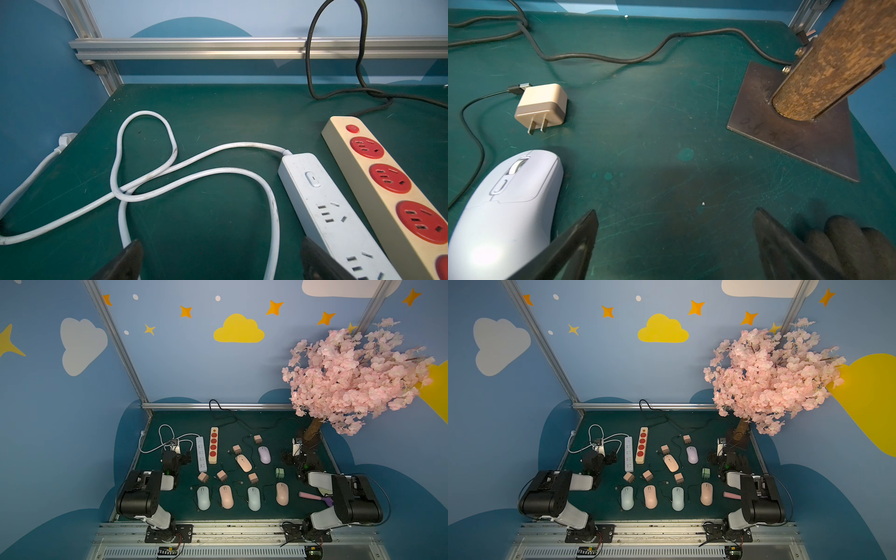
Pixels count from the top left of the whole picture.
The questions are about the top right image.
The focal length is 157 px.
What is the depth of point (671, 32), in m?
0.33
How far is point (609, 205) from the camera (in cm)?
15.5
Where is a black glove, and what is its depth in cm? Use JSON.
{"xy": [847, 242], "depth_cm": 13.0}
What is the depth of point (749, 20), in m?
0.36
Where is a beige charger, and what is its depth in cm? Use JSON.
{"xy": [541, 107], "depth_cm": 18.1}
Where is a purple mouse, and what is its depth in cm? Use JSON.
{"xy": [509, 205], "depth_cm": 12.3}
